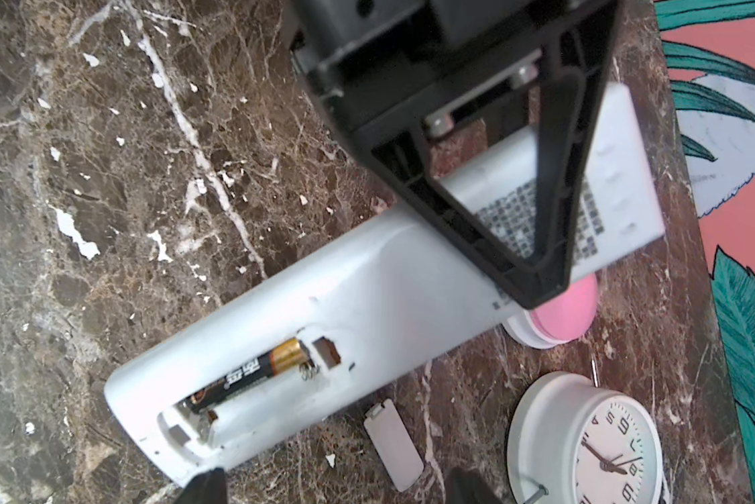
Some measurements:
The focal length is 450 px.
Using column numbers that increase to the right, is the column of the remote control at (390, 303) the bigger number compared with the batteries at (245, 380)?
yes
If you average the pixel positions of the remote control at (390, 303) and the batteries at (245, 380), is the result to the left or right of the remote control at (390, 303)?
left
